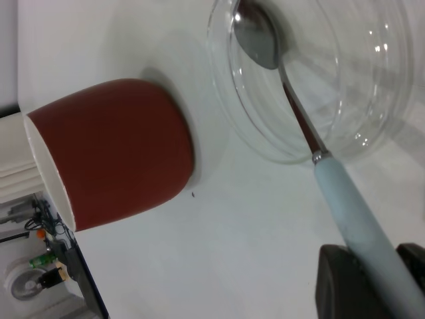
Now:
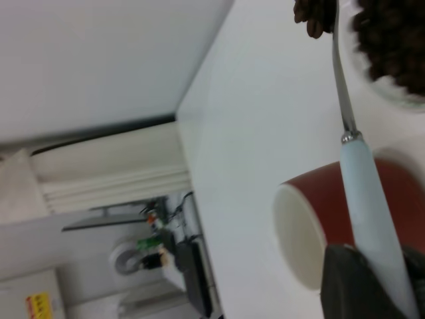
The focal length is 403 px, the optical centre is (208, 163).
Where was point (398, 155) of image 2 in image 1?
[151, 79]
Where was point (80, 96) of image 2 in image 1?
out of view
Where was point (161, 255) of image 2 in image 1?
[58, 270]
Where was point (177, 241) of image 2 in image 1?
[68, 248]
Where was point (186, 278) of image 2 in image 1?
[80, 285]
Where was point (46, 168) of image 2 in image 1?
out of view
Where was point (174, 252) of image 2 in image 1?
[66, 262]
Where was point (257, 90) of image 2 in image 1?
[56, 51]
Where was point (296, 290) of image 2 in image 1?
[137, 254]
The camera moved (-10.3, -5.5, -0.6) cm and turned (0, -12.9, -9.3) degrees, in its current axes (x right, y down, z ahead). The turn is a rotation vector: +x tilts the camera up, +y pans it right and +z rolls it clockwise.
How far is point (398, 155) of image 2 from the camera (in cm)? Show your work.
Match in image 1: (151, 79)
Lens distortion: small
Without the rotation = (151, 79) rotated by (0, 12.9, 9.3) degrees = (256, 78)
Parallax in x = 256 - 398 = -142 px
Pixels from centre = 256 - 208 = 48 px
Depth = (focal length × move right - pixels from centre × move ahead) / parallax = (403 × (-10.3) - 48 × (-0.6)) / (-142) = (-4150.9 - (-28.8)) / (-142) = -4122.1 / (-142) = 29.0 cm
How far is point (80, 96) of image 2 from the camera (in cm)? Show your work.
Match in image 1: out of view, so can't triangulate
Depth ≈ 73.4 cm
